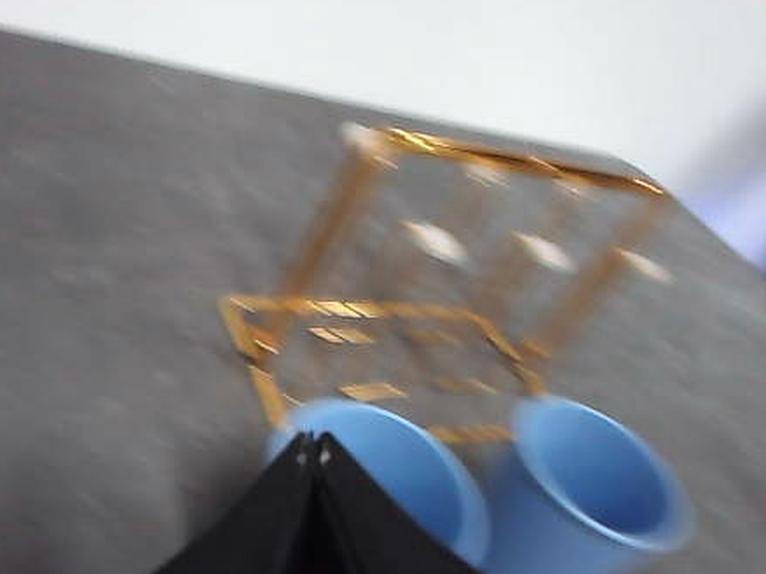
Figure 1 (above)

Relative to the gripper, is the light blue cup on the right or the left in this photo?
right
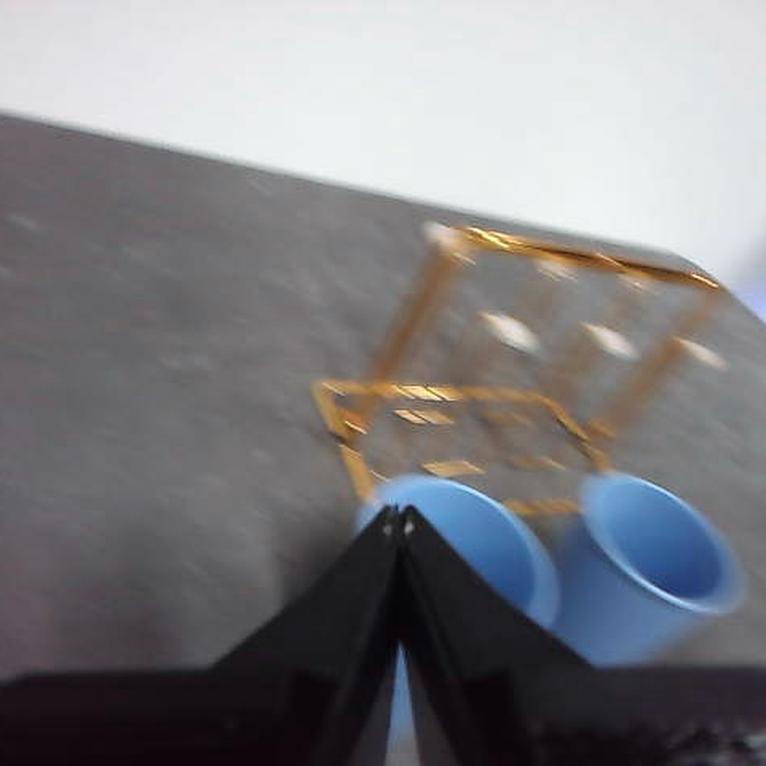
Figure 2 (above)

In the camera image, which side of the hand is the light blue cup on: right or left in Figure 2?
right
